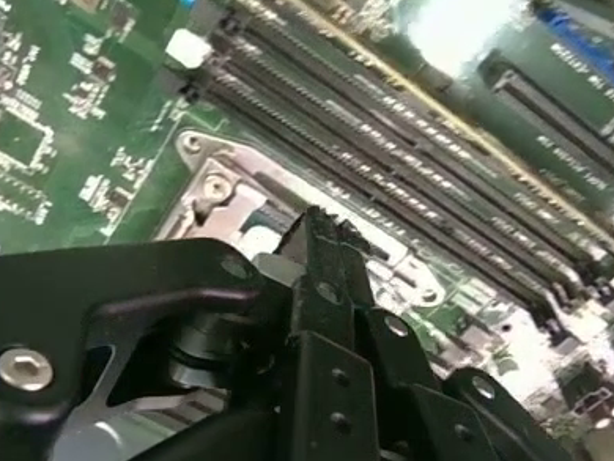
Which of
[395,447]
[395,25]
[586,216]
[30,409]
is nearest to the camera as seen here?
[30,409]

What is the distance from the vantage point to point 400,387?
10.1 centimetres

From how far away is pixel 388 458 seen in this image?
9.0 cm

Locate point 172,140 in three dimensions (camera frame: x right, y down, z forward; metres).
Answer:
(-0.041, -0.027, 0.190)

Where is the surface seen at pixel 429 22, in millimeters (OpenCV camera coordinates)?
(32, -55, 173)

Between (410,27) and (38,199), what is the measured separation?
0.125 metres

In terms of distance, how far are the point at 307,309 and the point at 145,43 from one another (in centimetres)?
10.3

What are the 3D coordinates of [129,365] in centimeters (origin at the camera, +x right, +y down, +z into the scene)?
(-3.0, 2.3, 10.2)

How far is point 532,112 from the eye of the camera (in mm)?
175

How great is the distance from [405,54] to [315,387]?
0.118 metres

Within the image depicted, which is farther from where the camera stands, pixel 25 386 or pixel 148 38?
pixel 148 38

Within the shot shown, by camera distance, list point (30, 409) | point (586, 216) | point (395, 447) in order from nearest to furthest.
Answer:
1. point (30, 409)
2. point (395, 447)
3. point (586, 216)

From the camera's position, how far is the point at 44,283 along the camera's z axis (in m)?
0.083

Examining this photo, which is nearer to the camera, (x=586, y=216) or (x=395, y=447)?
(x=395, y=447)

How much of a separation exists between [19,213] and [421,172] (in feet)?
0.426

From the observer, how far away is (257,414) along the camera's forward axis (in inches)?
3.33

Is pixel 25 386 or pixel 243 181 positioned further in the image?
pixel 243 181

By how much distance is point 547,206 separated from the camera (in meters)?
0.196

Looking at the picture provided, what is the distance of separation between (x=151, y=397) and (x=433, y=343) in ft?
0.473

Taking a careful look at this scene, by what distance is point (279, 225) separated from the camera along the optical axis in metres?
0.198

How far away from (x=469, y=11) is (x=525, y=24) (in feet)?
0.050

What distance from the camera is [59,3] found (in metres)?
0.171

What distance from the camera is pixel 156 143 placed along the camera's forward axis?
0.190 meters
